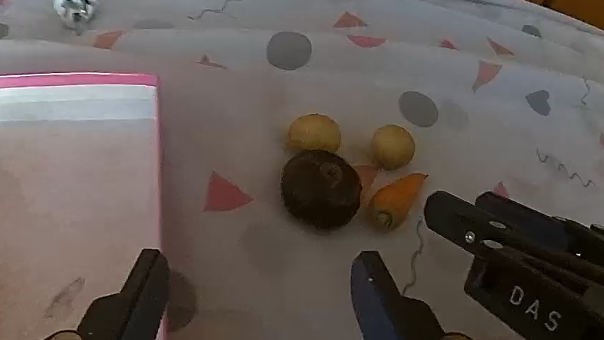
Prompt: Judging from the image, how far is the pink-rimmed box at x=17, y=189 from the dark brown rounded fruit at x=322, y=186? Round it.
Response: Approximately 15 cm

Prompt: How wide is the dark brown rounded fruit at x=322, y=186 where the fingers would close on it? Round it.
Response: Approximately 4 cm

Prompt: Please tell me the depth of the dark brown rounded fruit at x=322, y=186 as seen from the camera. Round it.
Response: Approximately 21 cm

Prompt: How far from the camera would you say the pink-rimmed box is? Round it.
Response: Approximately 19 cm

